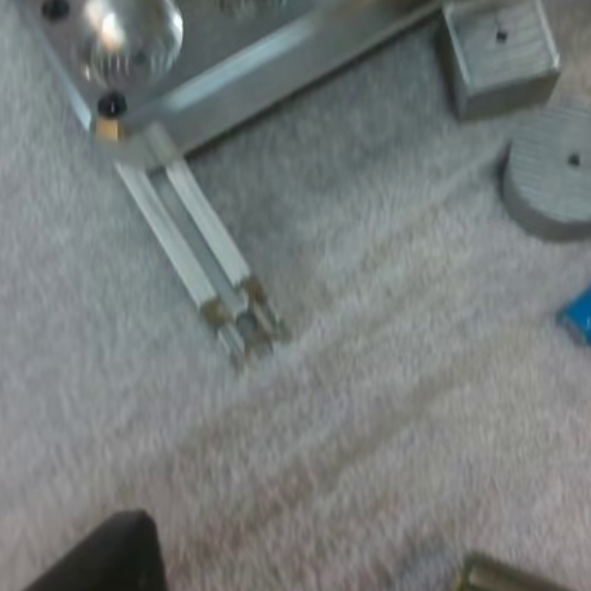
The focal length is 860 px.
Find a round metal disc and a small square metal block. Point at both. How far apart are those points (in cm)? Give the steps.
Round metal disc: pixel (573, 154), depth ≈ 33.6 cm
Small square metal block: pixel (504, 62), depth ≈ 34.5 cm
Offset in the image plane ≈ 4.6 cm
Depth offset = 34.5 - 33.6 = 0.9 cm
Distance = √(offset in the image plane² + depth offset²) = √(4.6² + 0.9²) = 4.7 cm
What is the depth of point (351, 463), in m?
0.337
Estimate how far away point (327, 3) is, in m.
0.322
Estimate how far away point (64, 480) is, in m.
0.339
